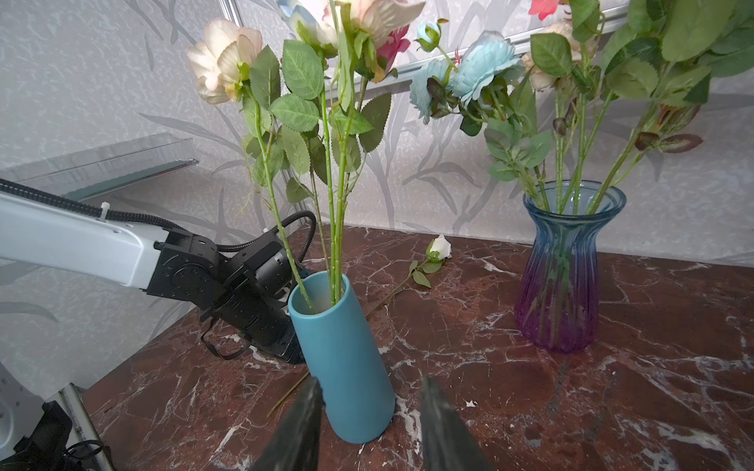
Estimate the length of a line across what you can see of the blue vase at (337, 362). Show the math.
Real size ≈ 8.1 cm
Endpoints: (311, 372), (377, 347)
Size in the image = √((377 − 311)² + (372 − 347)²) = 71 px
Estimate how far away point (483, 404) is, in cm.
36.5
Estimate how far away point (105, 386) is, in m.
0.553
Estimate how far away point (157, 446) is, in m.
0.420
